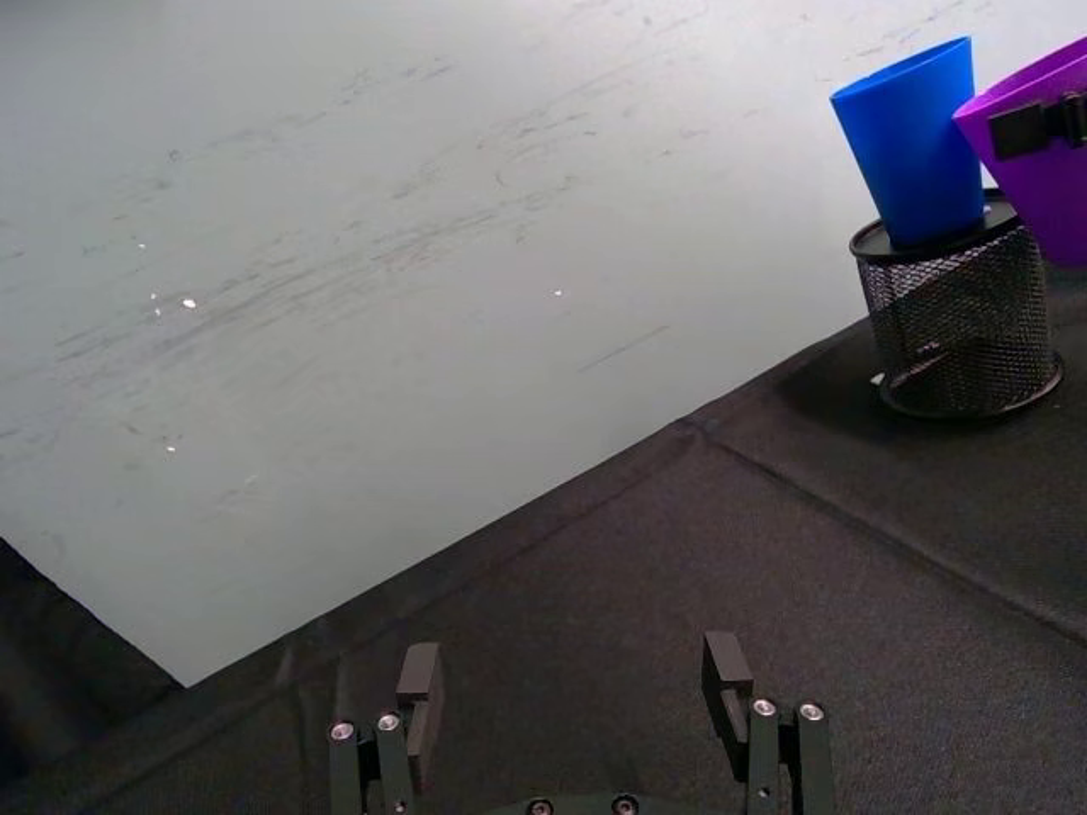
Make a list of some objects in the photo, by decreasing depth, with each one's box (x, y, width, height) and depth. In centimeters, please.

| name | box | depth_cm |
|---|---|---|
| black mesh pencil holder | [851, 190, 211, 228] | 32.6 |
| blue plastic cup | [831, 37, 152, 209] | 31.2 |

